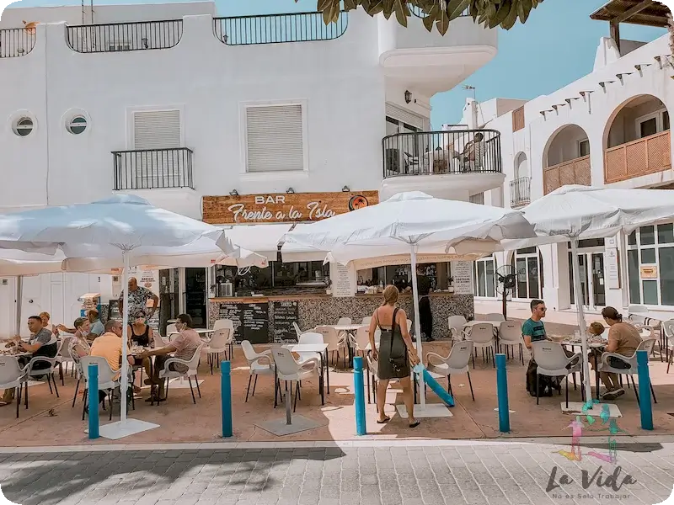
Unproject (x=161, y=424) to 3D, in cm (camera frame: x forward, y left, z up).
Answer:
(711, 232, -228)

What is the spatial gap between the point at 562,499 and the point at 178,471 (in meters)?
3.54

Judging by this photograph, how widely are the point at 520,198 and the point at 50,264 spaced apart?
21.2 metres

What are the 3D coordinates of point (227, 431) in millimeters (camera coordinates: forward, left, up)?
(6457, 1319, -2147)

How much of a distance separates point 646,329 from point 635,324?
72 cm

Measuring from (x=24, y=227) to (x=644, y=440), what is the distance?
742 cm

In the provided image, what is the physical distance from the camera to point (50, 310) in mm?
15898

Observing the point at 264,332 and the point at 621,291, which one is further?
the point at 621,291

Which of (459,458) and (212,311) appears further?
(212,311)

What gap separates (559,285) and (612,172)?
215 inches

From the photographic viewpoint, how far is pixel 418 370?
691 centimetres

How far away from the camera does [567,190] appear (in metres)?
7.50

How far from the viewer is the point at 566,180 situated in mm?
22094

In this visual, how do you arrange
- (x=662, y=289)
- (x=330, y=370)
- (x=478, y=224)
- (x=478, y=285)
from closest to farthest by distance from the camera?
(x=478, y=224) < (x=330, y=370) < (x=662, y=289) < (x=478, y=285)

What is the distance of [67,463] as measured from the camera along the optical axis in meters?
5.67

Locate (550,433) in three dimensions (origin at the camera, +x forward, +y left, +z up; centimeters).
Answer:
(621, -247, -210)

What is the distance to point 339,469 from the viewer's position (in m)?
5.28

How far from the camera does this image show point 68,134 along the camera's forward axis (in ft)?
51.2

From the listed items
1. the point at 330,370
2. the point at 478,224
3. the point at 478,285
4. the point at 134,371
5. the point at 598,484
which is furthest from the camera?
the point at 478,285

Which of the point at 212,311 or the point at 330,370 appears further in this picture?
the point at 212,311

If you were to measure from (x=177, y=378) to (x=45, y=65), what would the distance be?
11625mm

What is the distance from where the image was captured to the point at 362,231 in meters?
6.67

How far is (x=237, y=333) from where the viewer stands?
1438 centimetres
